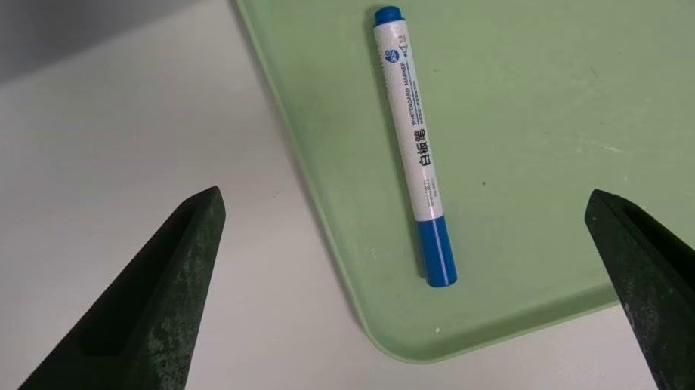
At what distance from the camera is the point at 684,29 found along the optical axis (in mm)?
243

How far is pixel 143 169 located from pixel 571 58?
0.772 ft

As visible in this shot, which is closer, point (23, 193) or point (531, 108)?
point (531, 108)

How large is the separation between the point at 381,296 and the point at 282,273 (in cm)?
5.8

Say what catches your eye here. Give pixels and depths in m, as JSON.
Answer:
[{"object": "pen", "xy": [416, 143], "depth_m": 0.245}]

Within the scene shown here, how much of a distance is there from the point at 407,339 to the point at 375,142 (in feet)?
0.38

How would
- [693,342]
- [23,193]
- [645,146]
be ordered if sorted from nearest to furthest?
[693,342] → [645,146] → [23,193]

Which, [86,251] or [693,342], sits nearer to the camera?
[693,342]

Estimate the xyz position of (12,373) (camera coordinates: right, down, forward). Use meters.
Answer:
(-0.205, 0.110, 0.300)

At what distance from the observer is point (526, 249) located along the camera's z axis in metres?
0.27

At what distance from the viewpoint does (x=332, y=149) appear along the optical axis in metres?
0.26

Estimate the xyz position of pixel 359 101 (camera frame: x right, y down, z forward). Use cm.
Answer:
(0.7, -4.9, 25.9)

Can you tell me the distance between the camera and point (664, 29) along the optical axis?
243 millimetres

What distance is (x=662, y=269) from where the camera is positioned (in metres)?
0.09

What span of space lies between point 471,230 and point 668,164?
0.364ft

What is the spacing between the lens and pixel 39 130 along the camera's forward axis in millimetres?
274

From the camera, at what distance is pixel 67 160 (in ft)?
0.90

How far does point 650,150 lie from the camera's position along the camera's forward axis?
253mm
